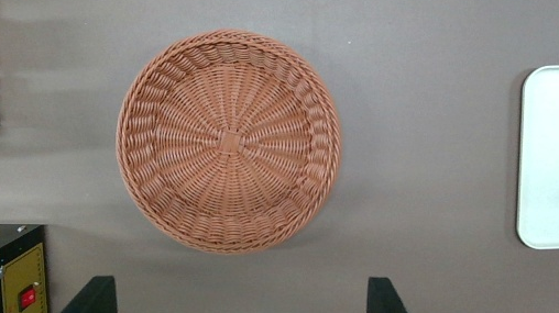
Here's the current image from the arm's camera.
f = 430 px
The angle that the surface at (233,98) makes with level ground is 1°.
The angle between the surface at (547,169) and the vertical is 90°.
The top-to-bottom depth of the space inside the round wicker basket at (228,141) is 0.05 m.
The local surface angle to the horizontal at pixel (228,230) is 53°.
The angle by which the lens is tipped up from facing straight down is 8°.
